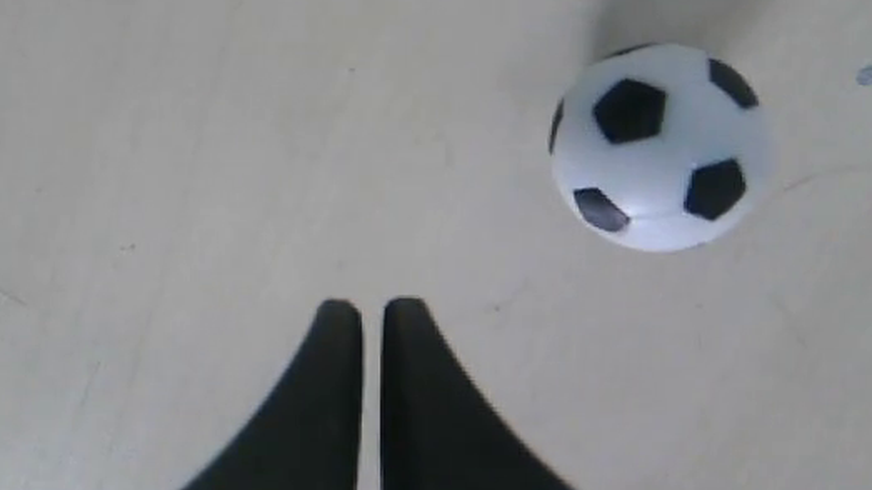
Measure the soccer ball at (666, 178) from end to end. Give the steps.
Actual span ≈ 3.4 cm
Edges: (637, 49), (683, 249)
Span in the image = √((683 - 637)² + (249 - 49)²) = 205 px
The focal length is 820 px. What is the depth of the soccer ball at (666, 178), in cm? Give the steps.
Distance from the camera = focal length × actual span / span in the image = 820 × 3.4 / 205 = 13.6 cm
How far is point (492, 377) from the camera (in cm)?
17.8
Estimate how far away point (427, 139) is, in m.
0.15
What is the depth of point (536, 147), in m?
0.16
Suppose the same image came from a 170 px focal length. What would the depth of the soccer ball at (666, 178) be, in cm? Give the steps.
Distance from the camera = focal length × actual span / span in the image = 170 × 3.4 / 205 = 2.8 cm
